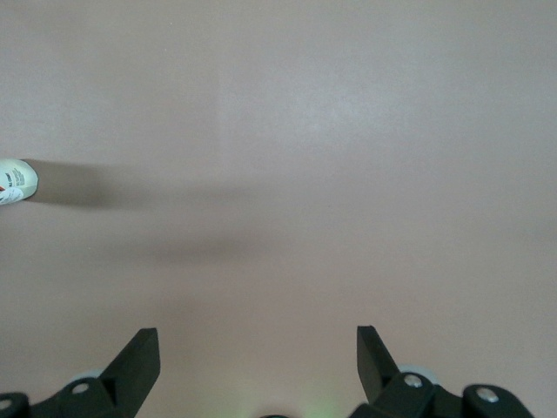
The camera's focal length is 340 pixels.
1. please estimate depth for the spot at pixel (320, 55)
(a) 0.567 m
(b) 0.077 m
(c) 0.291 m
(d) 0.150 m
a
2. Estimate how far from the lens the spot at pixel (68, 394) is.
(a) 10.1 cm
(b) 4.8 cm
a
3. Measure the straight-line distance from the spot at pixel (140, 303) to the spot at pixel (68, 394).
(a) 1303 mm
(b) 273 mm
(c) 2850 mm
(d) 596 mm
d
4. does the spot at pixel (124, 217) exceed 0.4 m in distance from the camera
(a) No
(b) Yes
b
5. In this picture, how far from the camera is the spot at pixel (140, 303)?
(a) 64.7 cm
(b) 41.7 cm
a
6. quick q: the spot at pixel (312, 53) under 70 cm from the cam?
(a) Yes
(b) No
a
